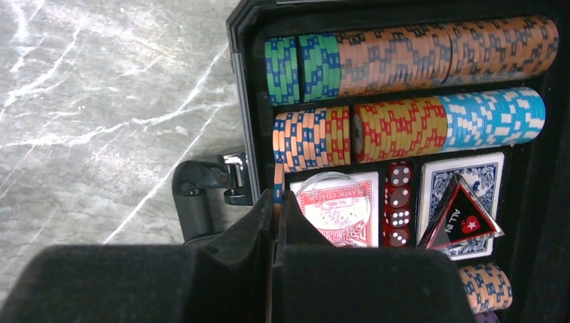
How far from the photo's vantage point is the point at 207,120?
8.33 inches

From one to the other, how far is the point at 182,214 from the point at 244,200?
2.27 inches

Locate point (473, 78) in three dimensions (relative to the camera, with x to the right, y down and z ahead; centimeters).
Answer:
(11.6, -5.2, 18.3)

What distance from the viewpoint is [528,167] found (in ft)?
0.689

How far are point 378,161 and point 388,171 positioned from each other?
1.2 cm

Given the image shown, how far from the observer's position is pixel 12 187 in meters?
0.208

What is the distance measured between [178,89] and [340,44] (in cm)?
11.4

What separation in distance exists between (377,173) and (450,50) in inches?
3.56

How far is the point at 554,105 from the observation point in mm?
192

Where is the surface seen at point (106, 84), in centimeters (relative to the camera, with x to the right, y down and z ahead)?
(-12.5, -5.1, 19.6)

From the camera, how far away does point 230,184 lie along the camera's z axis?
184 mm

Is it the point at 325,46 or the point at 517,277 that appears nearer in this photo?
the point at 325,46

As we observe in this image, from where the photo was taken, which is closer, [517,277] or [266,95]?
[266,95]

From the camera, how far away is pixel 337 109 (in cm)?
18.7

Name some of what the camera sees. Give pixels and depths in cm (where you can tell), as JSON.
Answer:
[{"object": "clear round dealer button", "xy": [333, 202]}, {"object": "orange-and-blue striped poker chip", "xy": [277, 180]}, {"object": "blue card deck", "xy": [480, 175], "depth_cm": 22.3}, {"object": "red card deck", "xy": [359, 222], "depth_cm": 21.7}, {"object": "long orange run", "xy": [443, 50], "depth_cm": 17.0}]

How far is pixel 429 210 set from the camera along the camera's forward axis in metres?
0.227

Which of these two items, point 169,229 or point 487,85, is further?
point 169,229

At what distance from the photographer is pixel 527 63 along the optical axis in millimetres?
178
